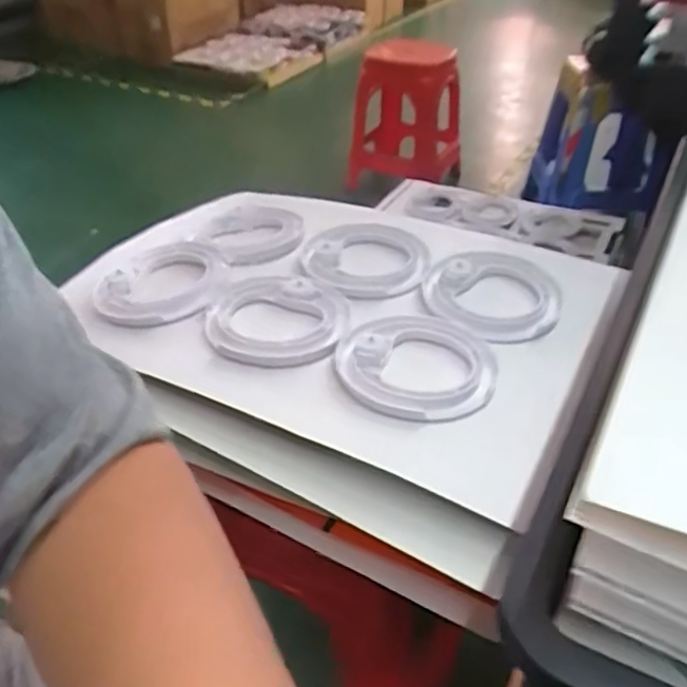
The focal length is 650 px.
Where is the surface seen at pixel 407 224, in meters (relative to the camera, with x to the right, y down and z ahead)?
(0.074, -0.137, 0.752)

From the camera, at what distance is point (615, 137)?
2.02 m

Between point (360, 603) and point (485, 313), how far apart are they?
0.28 m

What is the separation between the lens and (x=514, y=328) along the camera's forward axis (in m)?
0.60

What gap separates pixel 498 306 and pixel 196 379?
29.1 cm

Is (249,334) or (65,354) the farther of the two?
(249,334)

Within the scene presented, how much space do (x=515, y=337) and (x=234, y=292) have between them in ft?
0.90

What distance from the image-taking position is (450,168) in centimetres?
228.9

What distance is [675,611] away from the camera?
0.674 ft

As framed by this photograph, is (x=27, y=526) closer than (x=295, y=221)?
Yes

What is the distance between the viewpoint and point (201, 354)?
56.0 cm

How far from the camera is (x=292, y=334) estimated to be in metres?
0.57

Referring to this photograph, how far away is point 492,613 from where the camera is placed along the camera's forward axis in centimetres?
48.2

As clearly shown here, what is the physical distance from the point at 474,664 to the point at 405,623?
60 mm

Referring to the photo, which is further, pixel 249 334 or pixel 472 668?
pixel 249 334

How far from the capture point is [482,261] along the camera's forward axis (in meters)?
0.66

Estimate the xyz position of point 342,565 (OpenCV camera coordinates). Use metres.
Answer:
(0.000, 0.184, 0.538)

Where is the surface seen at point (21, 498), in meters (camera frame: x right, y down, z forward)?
(-0.127, 0.061, 0.256)

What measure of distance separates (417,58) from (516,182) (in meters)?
0.70

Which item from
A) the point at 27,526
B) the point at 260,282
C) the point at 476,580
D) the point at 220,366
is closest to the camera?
the point at 27,526

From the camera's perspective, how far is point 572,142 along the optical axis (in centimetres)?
189.5

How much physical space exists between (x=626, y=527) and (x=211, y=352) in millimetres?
416

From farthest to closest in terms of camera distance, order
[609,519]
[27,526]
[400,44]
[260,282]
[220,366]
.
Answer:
[400,44] → [260,282] → [220,366] → [27,526] → [609,519]
